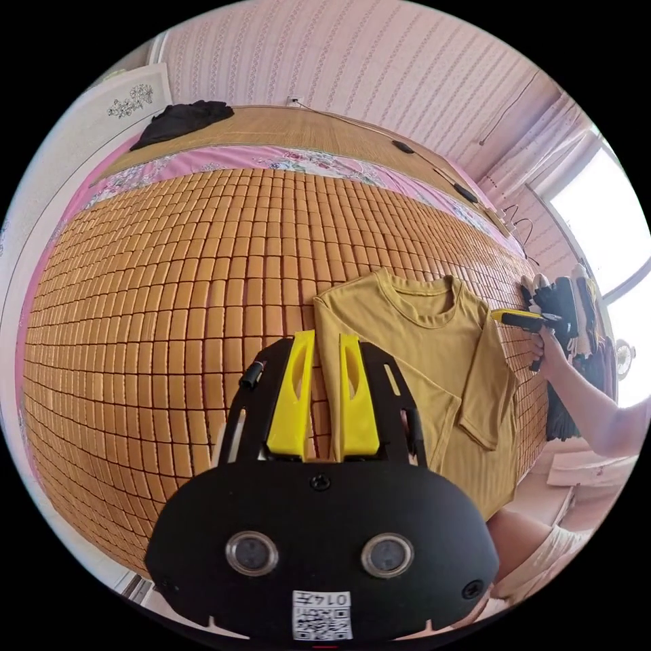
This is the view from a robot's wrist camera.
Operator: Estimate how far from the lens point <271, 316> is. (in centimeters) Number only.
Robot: 24.6
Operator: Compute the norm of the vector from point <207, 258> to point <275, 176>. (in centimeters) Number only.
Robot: 28.0
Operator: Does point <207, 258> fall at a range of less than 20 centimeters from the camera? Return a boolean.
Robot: False
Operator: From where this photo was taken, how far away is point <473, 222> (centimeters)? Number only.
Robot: 60.3
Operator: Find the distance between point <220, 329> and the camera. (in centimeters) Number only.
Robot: 22.1
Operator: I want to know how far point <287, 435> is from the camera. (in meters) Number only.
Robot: 0.063
